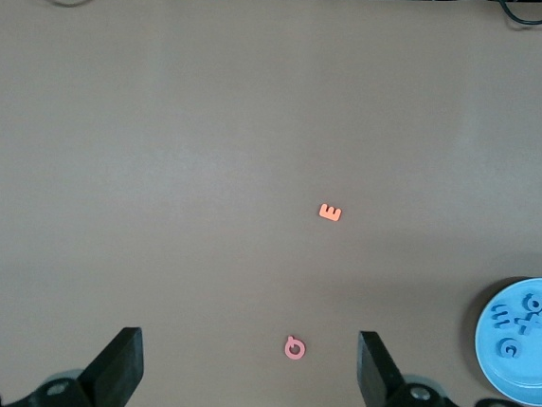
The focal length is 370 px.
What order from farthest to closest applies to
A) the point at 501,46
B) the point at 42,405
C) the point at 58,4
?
the point at 58,4 > the point at 501,46 > the point at 42,405

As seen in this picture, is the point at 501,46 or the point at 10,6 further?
the point at 10,6

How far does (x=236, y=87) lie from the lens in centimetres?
60.9

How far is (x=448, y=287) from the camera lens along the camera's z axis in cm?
58.5

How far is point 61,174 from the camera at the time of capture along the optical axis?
0.631 m

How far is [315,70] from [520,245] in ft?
1.419

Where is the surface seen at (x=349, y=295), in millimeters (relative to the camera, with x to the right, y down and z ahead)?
(128, 150, 596)

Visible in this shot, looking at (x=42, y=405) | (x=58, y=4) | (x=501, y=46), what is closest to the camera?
(x=42, y=405)

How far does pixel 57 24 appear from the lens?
0.631 meters

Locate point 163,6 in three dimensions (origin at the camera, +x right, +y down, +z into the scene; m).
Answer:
(-0.180, -0.330, 0.618)

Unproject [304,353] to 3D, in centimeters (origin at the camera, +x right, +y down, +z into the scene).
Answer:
(5.5, 24.5, 59.5)

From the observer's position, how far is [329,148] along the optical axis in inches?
23.56

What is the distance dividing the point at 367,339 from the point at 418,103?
535mm

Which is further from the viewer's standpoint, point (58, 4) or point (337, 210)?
point (58, 4)

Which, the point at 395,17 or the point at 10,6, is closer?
the point at 395,17

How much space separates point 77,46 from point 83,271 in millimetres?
386

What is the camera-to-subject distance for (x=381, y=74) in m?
0.593

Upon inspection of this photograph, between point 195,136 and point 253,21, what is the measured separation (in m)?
0.211

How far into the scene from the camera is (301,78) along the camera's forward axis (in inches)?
23.69

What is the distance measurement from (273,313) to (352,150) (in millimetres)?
297

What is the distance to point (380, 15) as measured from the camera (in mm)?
593

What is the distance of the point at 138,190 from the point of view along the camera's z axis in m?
0.621

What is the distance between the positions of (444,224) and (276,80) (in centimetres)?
35.9
